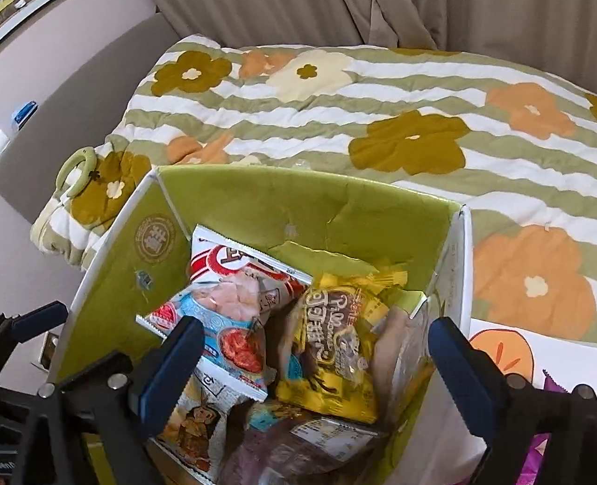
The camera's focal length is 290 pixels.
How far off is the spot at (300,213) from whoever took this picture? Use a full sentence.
The spot at (300,213) lies at roughly 21.2 cm from the camera.

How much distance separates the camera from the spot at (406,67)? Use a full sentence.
The camera is separated from the spot at (406,67) by 73.5 cm.

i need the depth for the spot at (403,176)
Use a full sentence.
By my estimate, the spot at (403,176) is 53.6 cm from the camera.

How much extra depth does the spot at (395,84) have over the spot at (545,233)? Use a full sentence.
The spot at (395,84) sits deeper in the scene than the spot at (545,233), by 33.2 cm.

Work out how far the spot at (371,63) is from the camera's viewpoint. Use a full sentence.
The distance from the camera to the spot at (371,63) is 78.0 cm.

